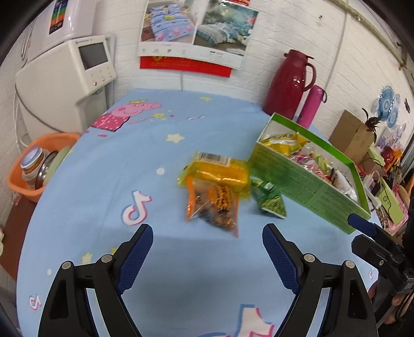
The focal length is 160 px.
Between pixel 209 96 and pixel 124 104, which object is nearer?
pixel 124 104

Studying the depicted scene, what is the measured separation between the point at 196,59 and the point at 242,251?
1.996ft

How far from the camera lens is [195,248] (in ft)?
0.585

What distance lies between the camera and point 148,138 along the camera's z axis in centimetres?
30.8

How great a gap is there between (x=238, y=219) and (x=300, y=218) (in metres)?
0.115

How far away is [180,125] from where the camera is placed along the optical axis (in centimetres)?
36.4

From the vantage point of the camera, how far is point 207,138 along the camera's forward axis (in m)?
0.342

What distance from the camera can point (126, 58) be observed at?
427mm

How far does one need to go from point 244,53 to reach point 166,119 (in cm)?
40.1

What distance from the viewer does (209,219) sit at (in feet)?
0.646

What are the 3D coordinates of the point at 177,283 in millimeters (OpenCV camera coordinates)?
(-33, 109, 147)

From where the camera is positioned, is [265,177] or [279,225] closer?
[279,225]

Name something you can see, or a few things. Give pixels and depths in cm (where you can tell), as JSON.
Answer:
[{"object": "white appliance", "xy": [65, 85]}, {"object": "green pea packet", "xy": [270, 201], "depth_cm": 20.8}, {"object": "orange basin", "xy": [39, 166]}, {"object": "pink flask", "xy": [312, 106], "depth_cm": 47.9}, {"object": "green box", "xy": [308, 182], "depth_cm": 22.0}, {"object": "red jug", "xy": [291, 83], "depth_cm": 43.6}]

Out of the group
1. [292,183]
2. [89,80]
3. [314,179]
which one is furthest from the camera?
[89,80]

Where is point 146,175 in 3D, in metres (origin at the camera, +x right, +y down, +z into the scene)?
(-0.097, -0.010, 0.239)

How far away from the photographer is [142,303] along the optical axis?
0.401 feet

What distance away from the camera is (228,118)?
437 millimetres

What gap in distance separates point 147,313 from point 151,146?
0.900ft
